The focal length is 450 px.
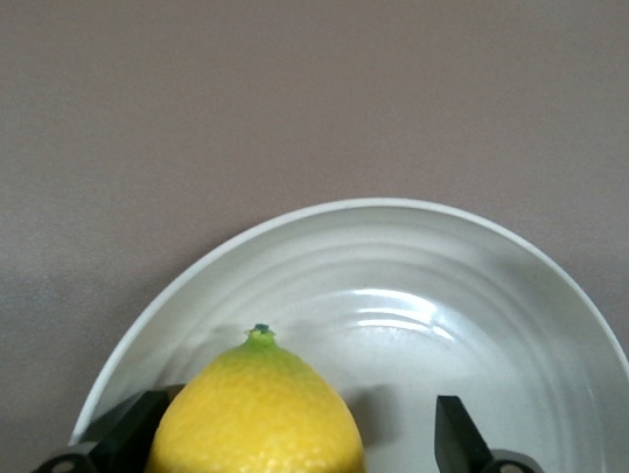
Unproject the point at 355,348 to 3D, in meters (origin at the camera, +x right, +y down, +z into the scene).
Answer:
(0.015, 0.040, 0.160)

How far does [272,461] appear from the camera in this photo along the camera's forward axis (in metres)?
0.106

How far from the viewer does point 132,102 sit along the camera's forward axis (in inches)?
6.44

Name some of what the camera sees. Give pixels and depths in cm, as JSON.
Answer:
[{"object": "beige-cream plate", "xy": [481, 311], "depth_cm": 16.4}, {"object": "yellow lemon", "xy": [256, 438], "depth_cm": 10.8}]

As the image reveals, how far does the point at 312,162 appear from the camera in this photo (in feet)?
0.565

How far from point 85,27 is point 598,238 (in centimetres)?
21.8

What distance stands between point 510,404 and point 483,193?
83mm

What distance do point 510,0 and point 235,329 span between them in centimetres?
18.0

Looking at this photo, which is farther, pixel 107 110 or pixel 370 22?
pixel 370 22

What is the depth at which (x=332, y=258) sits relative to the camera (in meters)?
0.156

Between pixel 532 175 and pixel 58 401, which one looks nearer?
pixel 58 401

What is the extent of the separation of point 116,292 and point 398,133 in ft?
0.393

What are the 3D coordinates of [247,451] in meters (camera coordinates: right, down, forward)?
(-0.016, 0.051, 0.106)

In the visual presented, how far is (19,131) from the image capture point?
15.6cm

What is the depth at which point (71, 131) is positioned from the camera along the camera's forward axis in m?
0.159

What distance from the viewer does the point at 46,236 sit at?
0.154 metres

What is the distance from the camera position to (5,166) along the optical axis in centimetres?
15.5

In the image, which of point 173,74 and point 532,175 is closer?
point 173,74
